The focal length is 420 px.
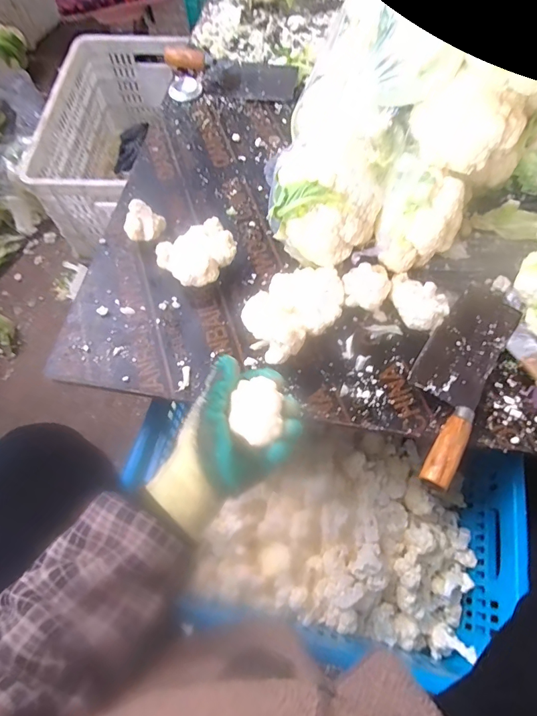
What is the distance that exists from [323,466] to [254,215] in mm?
407

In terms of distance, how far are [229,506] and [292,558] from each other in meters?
0.116

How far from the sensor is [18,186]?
43.56 inches

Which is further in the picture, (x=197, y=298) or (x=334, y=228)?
(x=197, y=298)

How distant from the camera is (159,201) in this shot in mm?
681

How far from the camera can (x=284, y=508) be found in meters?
0.623

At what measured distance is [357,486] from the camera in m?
0.635

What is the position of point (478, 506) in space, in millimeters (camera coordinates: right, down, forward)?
(326, 232, 654)

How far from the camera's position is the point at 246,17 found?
92.0 cm

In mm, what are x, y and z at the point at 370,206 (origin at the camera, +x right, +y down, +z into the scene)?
(127, -188, 522)

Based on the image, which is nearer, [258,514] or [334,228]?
[334,228]

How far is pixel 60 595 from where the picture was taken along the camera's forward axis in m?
0.324

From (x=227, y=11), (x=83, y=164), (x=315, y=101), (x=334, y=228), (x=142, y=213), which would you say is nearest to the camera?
(x=334, y=228)

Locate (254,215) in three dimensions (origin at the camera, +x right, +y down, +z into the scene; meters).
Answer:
(-0.023, -0.226, 0.668)

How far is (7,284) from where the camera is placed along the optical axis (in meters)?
1.123

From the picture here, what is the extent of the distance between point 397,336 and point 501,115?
0.287 m

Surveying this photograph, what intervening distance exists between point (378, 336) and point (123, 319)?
1.163 feet

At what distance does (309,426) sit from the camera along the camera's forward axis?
677 mm

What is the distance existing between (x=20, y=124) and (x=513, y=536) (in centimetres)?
140.6

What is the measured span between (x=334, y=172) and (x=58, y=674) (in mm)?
529

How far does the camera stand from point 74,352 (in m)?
0.571

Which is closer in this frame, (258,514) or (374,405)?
(374,405)

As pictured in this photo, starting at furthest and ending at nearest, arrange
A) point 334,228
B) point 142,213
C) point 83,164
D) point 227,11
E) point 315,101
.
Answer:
point 83,164 → point 227,11 → point 142,213 → point 315,101 → point 334,228
